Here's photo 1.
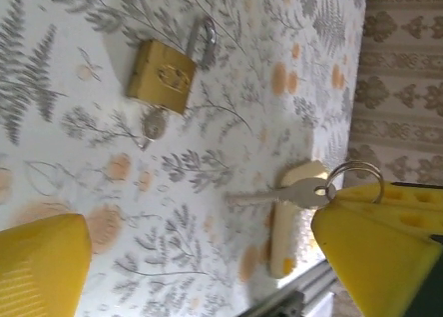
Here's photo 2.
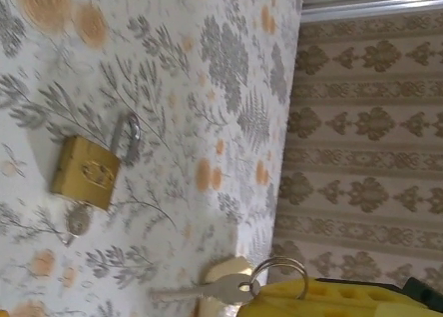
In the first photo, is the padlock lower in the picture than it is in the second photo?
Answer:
no
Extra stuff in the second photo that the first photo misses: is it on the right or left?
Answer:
right
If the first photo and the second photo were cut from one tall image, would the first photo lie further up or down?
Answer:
down
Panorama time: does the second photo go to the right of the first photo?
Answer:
yes
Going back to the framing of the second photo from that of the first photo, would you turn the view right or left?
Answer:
right
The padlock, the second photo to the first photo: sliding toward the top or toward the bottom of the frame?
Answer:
toward the top
